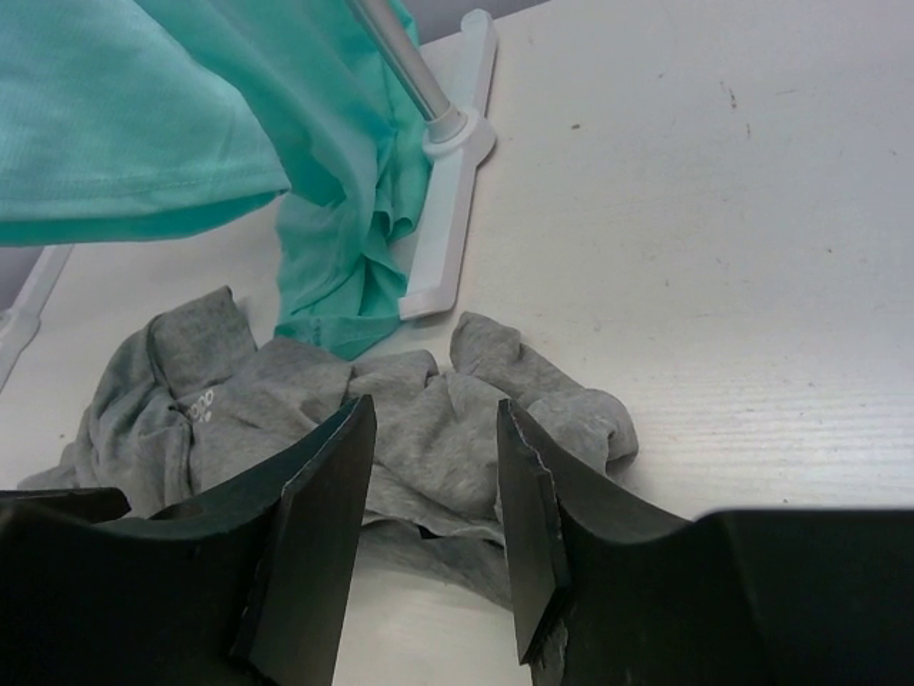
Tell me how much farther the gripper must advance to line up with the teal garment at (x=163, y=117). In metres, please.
about 0.136 m
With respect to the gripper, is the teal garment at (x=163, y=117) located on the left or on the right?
left
